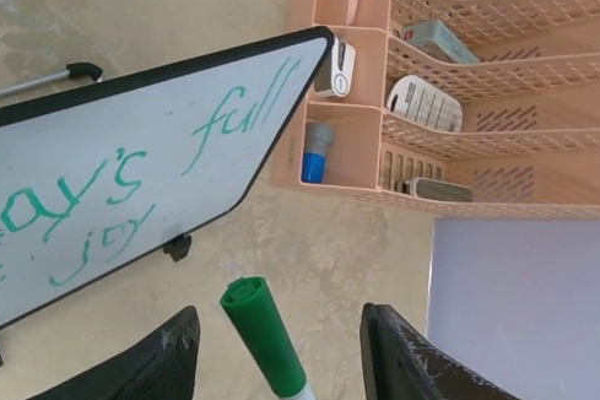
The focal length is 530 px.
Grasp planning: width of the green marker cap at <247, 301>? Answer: About 0.011 meters across.
